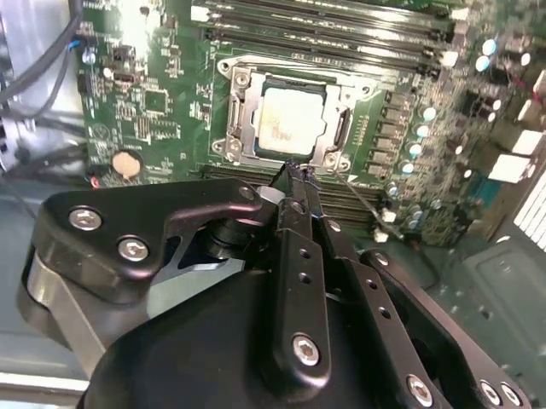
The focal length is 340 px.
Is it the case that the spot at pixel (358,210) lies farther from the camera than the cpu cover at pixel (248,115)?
yep
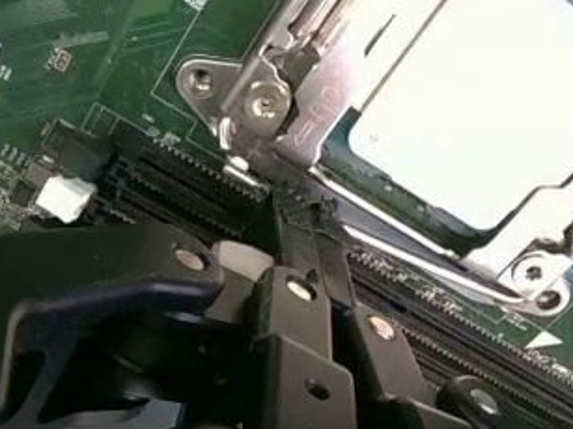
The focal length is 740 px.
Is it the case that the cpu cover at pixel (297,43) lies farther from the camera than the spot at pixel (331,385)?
yep
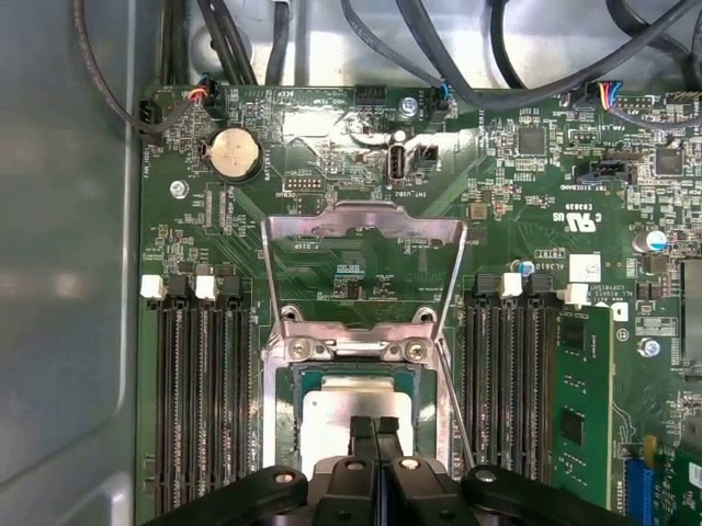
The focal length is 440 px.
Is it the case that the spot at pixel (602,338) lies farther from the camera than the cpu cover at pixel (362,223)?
nope
